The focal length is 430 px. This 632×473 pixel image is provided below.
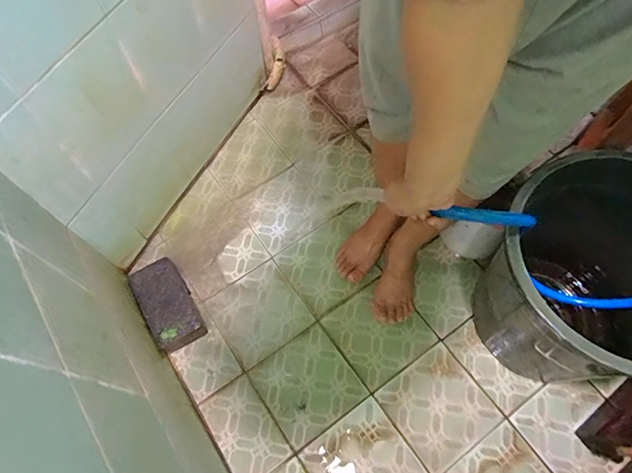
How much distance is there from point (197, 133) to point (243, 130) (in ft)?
0.594

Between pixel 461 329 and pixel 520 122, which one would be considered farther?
pixel 461 329

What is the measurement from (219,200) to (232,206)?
43 mm

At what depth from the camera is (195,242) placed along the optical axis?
1.136m

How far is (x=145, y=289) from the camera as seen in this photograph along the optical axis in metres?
1.022

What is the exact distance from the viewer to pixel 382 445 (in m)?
0.917

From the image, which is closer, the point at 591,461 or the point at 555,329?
the point at 555,329

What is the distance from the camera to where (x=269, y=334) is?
103.2 centimetres

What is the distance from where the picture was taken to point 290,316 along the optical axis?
1.048m

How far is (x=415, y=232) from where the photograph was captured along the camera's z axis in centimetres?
103.5

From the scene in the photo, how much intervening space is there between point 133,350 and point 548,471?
2.880 feet

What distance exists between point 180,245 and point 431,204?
30.30 inches

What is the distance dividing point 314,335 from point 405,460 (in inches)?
12.85

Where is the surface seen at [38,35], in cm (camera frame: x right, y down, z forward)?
(-42.0, -30.5, 65.4)

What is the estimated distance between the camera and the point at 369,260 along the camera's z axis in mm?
1068

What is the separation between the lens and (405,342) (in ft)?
3.354

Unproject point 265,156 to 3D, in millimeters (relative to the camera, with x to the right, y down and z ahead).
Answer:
(-147, -230, 1247)

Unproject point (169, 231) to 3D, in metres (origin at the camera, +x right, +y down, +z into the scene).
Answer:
(-0.392, -0.014, 1.153)

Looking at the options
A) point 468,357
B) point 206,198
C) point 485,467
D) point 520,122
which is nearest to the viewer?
point 520,122

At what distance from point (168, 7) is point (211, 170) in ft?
1.509

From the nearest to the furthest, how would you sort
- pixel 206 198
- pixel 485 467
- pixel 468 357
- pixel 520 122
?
pixel 520 122 → pixel 485 467 → pixel 468 357 → pixel 206 198

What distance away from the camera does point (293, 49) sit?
138.8 centimetres

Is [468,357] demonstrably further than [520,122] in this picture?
Yes
